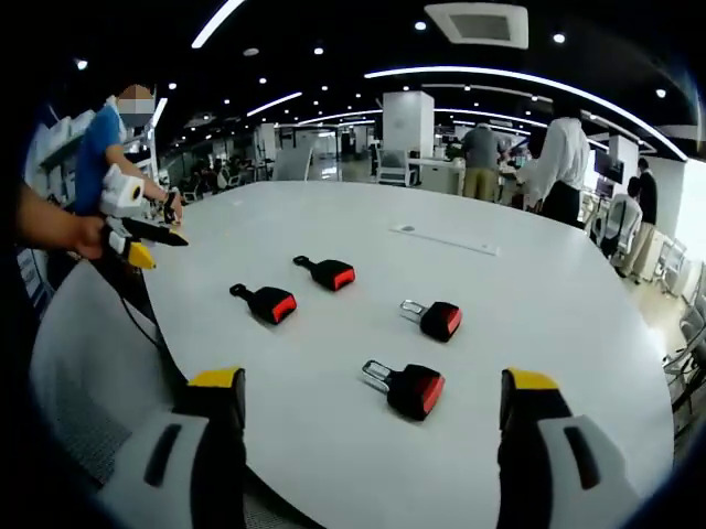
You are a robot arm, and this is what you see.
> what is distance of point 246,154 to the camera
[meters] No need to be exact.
Depth: 5.55 meters.
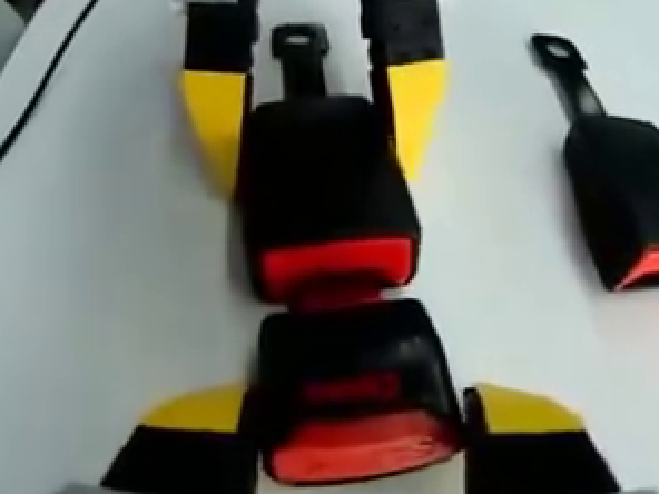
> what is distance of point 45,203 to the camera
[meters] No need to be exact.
Depth: 0.17 meters.
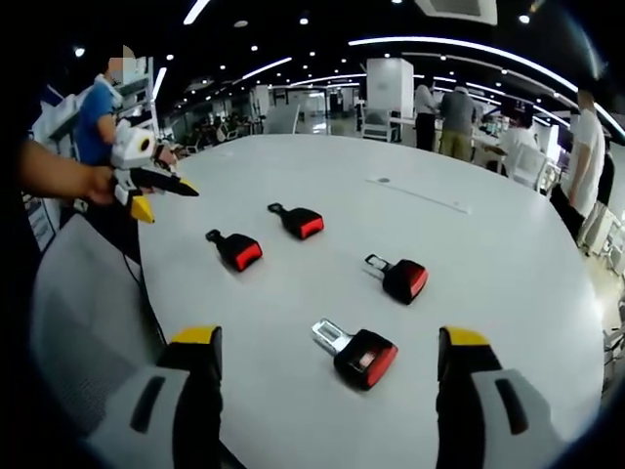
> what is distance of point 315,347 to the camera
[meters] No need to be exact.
Depth: 0.20 meters.
